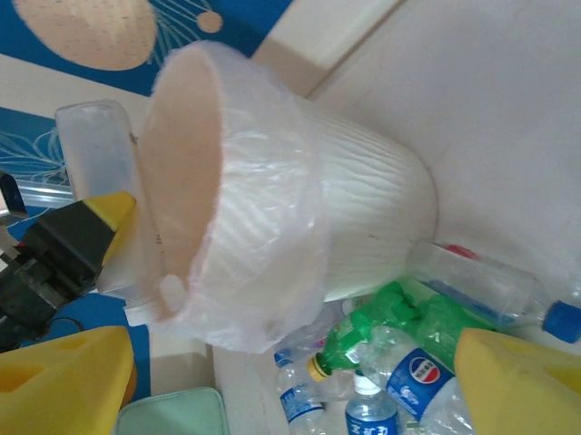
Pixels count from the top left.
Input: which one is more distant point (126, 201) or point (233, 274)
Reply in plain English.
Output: Between point (126, 201) and point (233, 274), the one lying at greater depth is point (126, 201).
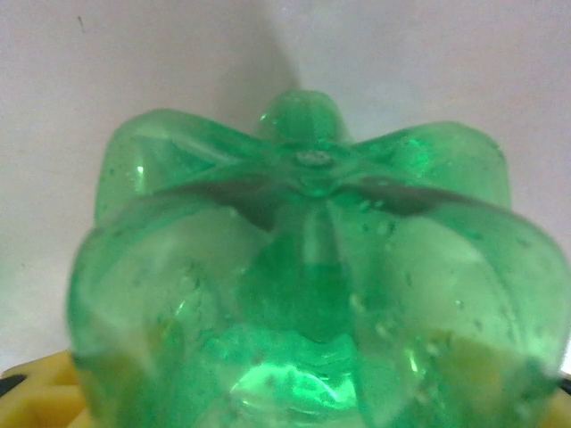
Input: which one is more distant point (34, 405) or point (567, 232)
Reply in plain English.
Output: Between point (34, 405) and point (567, 232), the one lying at greater depth is point (567, 232).
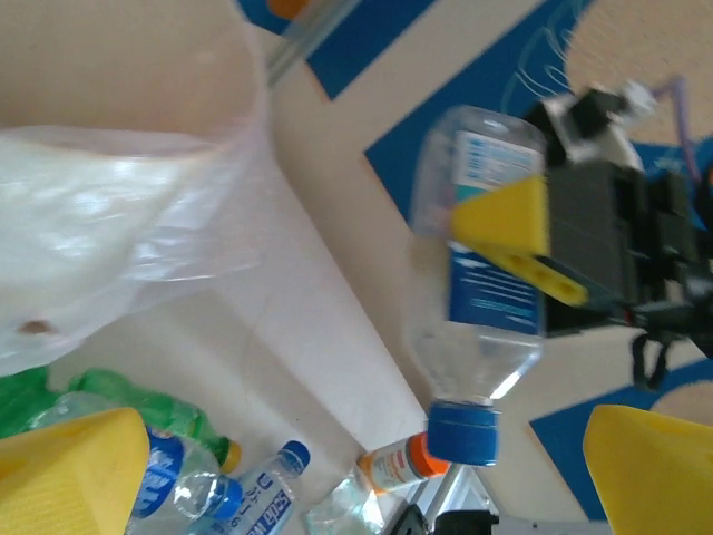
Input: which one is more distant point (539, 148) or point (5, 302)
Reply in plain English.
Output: Between point (539, 148) and point (5, 302), the one lying at greater depth is point (539, 148).
